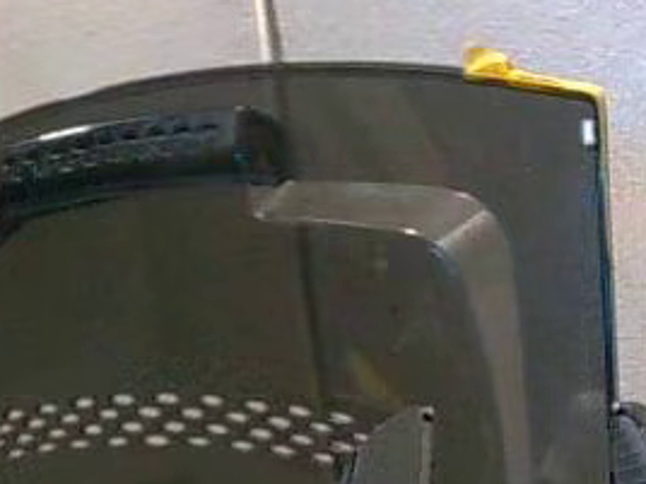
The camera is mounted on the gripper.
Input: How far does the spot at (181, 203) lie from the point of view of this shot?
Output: Estimated at 17.4 inches.
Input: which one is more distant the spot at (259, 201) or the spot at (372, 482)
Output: the spot at (259, 201)
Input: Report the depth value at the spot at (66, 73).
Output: Somewhere near 29.3 inches.
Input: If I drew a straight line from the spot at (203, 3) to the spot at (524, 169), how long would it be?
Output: 14.8 inches or so.
